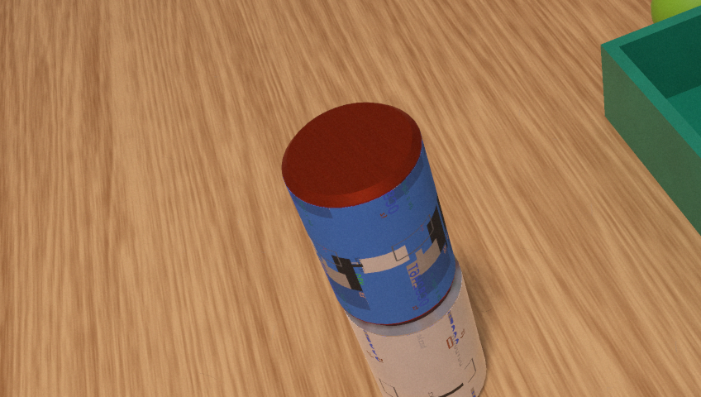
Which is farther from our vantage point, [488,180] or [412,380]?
[488,180]

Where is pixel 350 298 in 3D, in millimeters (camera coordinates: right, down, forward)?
(0, 56, 486)

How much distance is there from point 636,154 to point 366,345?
29.1 centimetres

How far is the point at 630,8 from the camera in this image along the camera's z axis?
801 millimetres

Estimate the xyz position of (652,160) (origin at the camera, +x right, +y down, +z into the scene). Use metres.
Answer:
(0.226, -0.028, 0.652)

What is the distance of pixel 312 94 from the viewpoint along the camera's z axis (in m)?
0.836

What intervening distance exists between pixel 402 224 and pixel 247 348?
256 mm

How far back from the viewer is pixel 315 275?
0.683 m

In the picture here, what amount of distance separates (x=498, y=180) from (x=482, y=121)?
0.073 meters

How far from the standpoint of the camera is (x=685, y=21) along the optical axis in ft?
2.164

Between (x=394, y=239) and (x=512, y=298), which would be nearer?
(x=394, y=239)

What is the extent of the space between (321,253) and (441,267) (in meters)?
0.069

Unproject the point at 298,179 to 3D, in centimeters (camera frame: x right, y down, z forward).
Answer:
(-2.6, -0.9, 43.6)

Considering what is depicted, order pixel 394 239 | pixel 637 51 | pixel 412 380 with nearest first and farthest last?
pixel 394 239 → pixel 412 380 → pixel 637 51

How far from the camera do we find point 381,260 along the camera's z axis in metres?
0.452

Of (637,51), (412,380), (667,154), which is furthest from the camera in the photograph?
(637,51)

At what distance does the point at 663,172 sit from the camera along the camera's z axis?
2.099ft

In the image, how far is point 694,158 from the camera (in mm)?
576

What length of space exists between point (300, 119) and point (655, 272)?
355 mm

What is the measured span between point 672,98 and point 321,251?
385 millimetres

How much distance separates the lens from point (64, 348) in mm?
698

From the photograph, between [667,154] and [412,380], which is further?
[667,154]

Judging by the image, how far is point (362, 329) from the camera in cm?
50.7
